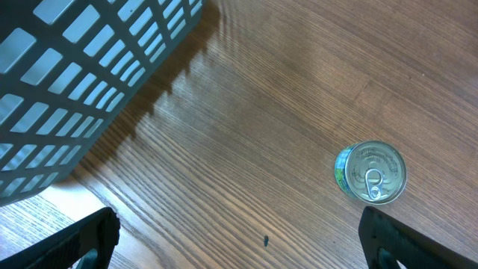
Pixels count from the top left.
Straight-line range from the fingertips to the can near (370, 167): 246 mm.
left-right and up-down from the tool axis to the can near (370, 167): Right: 156 mm / down: 88 mm.
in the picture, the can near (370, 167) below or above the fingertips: Above.
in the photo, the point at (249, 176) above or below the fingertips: Above.
